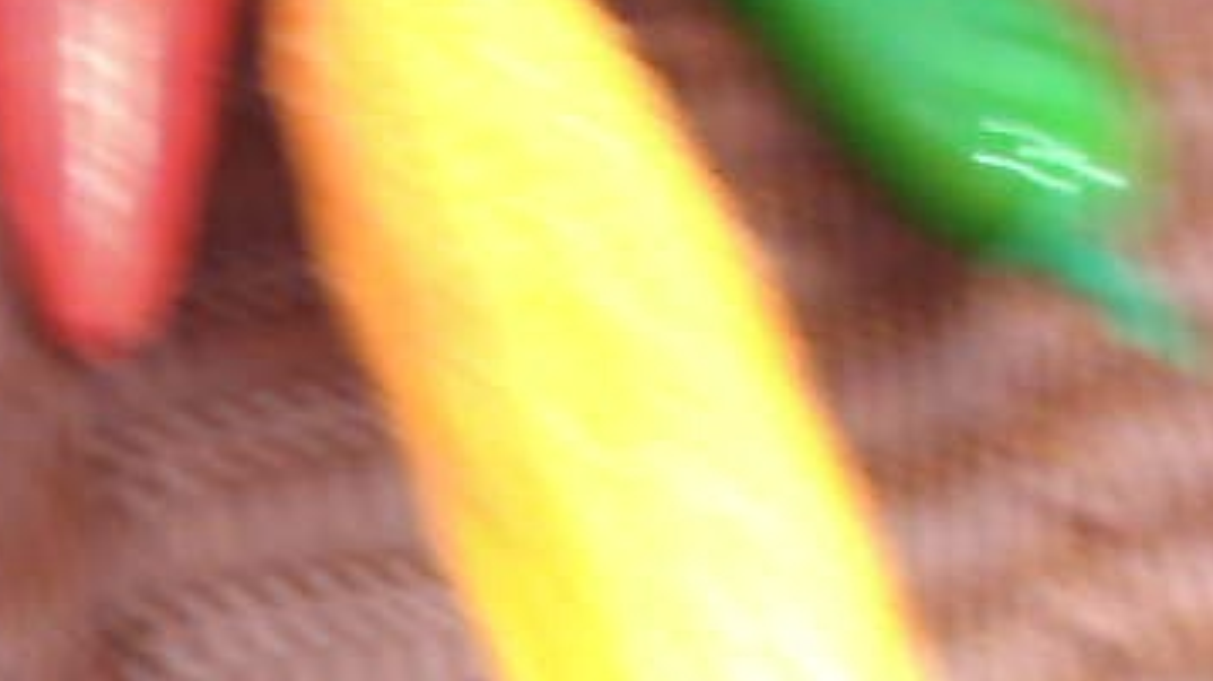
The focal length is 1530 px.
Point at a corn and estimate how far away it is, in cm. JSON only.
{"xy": [642, 499], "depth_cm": 16.7}
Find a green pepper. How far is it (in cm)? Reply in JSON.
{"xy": [936, 52], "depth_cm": 19.8}
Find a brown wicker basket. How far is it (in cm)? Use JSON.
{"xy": [1, 611], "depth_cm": 17.7}
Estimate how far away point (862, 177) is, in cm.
22.6
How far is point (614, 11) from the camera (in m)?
0.222
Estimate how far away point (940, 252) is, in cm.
22.8
